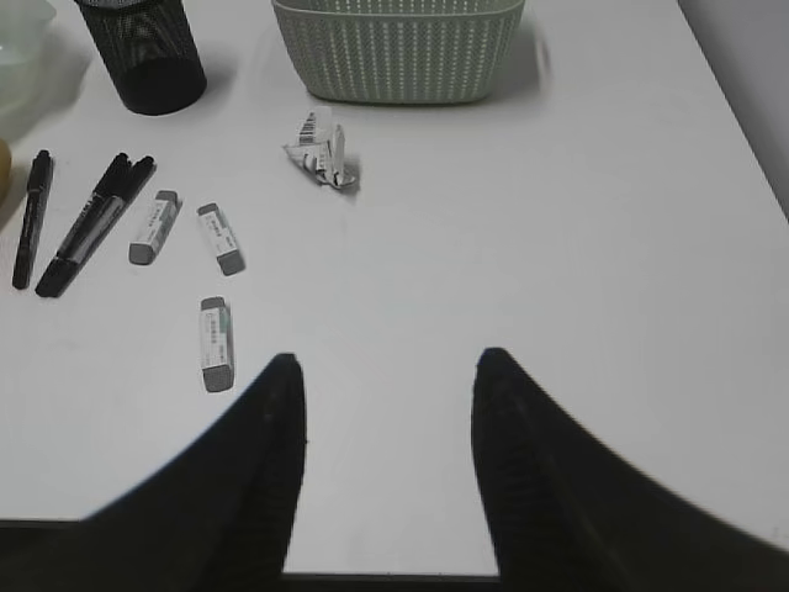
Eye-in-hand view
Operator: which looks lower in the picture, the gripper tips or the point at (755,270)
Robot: the gripper tips
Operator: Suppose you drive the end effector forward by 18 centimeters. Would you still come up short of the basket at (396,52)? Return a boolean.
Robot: true
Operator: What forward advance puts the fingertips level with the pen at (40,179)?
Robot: approximately 35.2 centimeters
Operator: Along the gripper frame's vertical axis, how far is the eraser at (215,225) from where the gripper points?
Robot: down by 7.1 centimeters
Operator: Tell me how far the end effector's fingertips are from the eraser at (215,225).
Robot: approximately 33.2 centimeters
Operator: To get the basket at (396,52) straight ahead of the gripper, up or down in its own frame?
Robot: up
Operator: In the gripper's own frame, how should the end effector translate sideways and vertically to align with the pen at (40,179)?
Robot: left by 25.6 centimeters and down by 5.1 centimeters
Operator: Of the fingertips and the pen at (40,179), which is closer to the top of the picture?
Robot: the pen at (40,179)
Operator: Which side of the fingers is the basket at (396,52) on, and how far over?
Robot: right by 1.1 centimeters
